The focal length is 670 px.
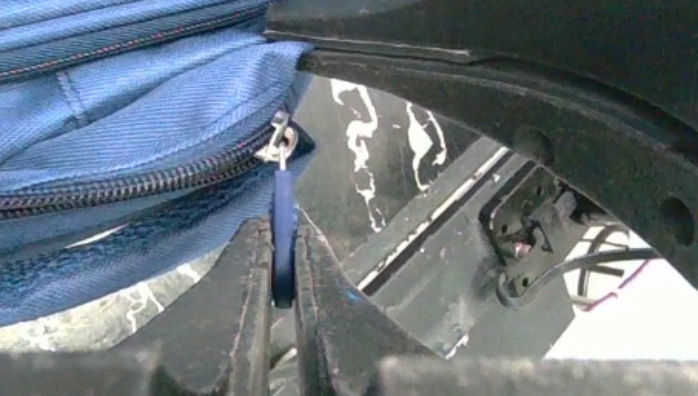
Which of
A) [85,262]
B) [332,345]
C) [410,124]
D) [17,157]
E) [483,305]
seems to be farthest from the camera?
[483,305]

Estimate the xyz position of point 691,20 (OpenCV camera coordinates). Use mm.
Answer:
(45, -23, 89)

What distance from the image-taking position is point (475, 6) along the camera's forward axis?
0.412ft

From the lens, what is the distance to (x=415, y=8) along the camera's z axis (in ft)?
0.446

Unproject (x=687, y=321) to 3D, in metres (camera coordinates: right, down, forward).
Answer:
(0.281, 0.102, 0.584)

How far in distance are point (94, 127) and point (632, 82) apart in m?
0.113

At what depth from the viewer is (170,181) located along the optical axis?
0.508 ft

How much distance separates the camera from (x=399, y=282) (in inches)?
14.21

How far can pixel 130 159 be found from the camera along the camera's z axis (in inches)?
5.92

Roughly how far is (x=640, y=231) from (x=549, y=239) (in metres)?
0.326

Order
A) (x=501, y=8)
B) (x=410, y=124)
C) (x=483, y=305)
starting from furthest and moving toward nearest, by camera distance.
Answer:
1. (x=483, y=305)
2. (x=410, y=124)
3. (x=501, y=8)

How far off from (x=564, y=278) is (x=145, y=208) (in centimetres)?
35.0

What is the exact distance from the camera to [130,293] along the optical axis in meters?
0.259

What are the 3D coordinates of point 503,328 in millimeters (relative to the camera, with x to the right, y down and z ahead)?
(92, 79, 418)

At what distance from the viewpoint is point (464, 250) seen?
39.2 centimetres

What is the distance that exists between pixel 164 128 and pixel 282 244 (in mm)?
43

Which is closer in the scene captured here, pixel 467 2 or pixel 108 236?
pixel 467 2

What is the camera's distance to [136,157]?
150 millimetres

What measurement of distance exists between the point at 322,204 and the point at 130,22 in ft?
0.581

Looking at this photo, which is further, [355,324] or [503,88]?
[503,88]

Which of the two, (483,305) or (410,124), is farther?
(483,305)

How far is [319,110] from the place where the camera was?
1.032ft

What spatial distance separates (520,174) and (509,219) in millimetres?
30
